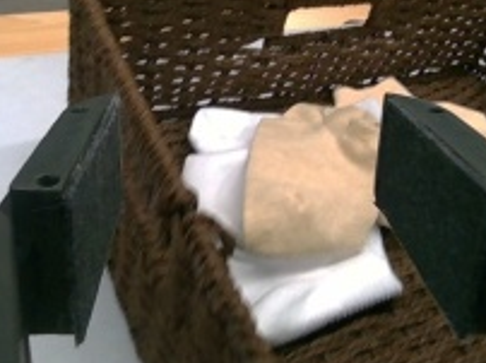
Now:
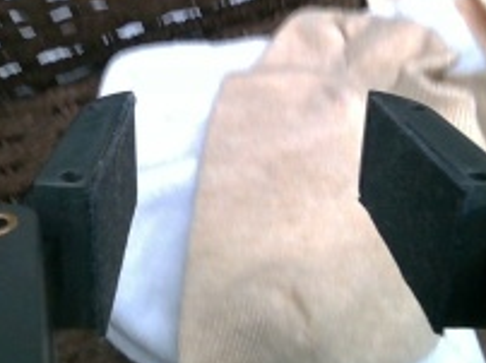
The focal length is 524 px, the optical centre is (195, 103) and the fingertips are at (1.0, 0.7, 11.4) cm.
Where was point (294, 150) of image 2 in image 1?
[298, 147]
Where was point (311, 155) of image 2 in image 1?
[306, 150]
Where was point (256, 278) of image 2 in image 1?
[279, 185]
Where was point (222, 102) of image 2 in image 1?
[261, 127]
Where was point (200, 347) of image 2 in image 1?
[254, 208]
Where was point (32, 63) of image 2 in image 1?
[151, 108]
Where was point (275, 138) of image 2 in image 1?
[288, 142]
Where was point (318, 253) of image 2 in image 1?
[308, 186]
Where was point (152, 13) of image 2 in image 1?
[220, 91]
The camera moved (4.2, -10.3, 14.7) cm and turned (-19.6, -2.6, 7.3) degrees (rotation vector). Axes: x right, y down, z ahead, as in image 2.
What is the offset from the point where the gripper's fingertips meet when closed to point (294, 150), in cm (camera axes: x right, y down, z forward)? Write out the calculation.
Same point in image 1: (298, 147)
Lens distortion: small
Without the rotation = (298, 147) rotated by (19.6, 2.6, -7.3) degrees = (320, -51)
Parallax in y = -51 - 150 = -201 px
Pixels from centre = -51 - 103 = -154 px
Depth = (focal length × move down - pixels from centre × move ahead) / parallax = (524 × (-10.3) - (-154) × 14.7) / (-201) = (-5397.2 - (-2263.8)) / (-201) = -3133.4 / (-201) = 15.6 cm
Right of the camera = (x - centre x) × depth / focal length = (294 - 195) × 15.6 / 524 = 2.9 cm
Down from the camera = (y - centre y) × depth / focal length = (150 - 103) × 15.6 / 524 = 1.4 cm
Offset = (right, down, depth) - fingertips = (2.9, 1.4, 15.6) - (1.0, 0.7, 11.4) = (1.9, 0.7, 4.2) cm
Between the fingers? no
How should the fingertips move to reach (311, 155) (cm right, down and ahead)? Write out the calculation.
Same point in image 1: (306, 150)
Lens distortion: small
Without the rotation = (306, 150) rotated by (19.6, 2.6, -7.3) degrees = (329, -49)
Parallax in y = -49 - 155 = -204 px
Pixels from centre = -49 - 103 = -152 px
Depth = (focal length × move down - pixels from centre × move ahead) / parallax = (524 × (-10.3) - (-152) × 14.7) / (-204) = (-5397.2 - (-2234.4)) / (-204) = -3162.8 / (-204) = 15.5 cm
Right of the camera = (x - centre x) × depth / focal length = (311 - 195) × 15.5 / 524 = 3.4 cm
Down from the camera = (y - centre y) × depth / focal length = (155 - 103) × 15.5 / 524 = 1.5 cm
Offset = (right, down, depth) - fingertips = (3.4, 1.5, 15.5) - (1.0, 0.7, 11.4) = (2.4, 0.8, 4.1) cm
Between the fingers? no
